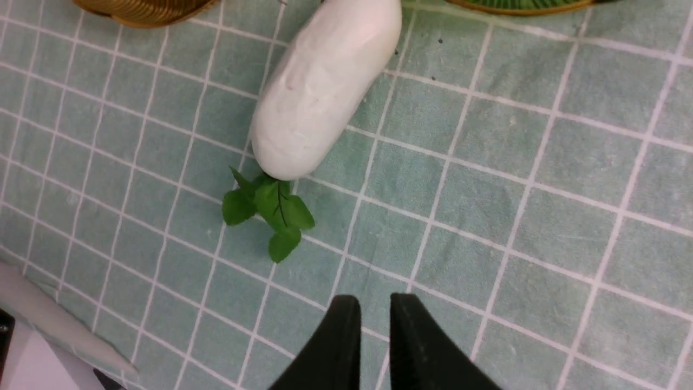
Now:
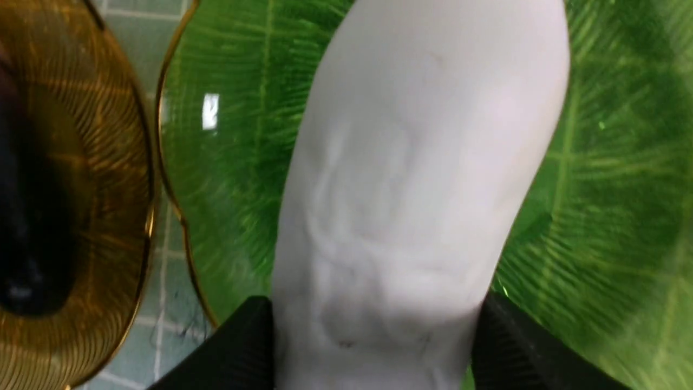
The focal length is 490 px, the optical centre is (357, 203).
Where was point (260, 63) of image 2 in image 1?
out of view
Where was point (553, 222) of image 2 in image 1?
out of view
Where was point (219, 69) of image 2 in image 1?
out of view
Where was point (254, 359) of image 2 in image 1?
on the gripper
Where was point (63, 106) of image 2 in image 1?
out of view
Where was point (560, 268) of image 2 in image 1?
out of view
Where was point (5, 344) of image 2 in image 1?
[155, 5]
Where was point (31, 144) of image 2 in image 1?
out of view
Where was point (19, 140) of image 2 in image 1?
out of view
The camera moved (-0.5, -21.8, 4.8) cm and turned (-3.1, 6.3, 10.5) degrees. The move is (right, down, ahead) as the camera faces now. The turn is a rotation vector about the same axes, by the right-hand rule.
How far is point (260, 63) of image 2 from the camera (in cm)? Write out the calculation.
In image 1: out of view, so can't triangulate
Estimated depth ≈ 22.1 cm
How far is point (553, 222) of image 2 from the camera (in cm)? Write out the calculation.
In image 1: out of view, so can't triangulate
Estimated depth ≈ 20.9 cm
